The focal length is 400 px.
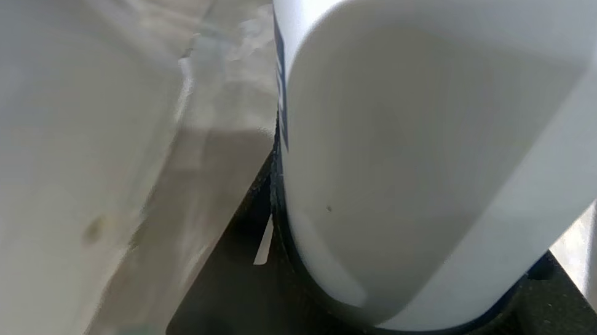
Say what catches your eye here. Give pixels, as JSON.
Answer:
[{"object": "smooth white bottle", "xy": [434, 146]}]

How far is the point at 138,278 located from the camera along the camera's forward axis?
0.856 ft

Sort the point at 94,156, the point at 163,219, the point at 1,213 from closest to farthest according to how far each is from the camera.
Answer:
the point at 1,213 → the point at 94,156 → the point at 163,219

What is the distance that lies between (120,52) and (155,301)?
150mm

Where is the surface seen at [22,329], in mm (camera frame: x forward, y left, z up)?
(199, 130, -77)

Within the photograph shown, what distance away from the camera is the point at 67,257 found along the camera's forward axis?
0.217 meters

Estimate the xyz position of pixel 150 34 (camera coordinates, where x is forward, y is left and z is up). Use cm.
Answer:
(31.3, 11.1, 10.1)

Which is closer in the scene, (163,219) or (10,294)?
(10,294)

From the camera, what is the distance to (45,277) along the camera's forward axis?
0.203 m

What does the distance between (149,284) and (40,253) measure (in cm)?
7.8

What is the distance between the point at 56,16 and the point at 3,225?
0.286 ft

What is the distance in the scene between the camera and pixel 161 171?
28.1 centimetres

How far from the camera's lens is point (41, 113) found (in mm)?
172

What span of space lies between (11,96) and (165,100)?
123 mm

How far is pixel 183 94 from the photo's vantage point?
0.296 meters

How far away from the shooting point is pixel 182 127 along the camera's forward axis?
0.292 meters

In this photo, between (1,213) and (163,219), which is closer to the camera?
(1,213)

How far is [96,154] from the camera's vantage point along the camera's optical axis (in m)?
0.217
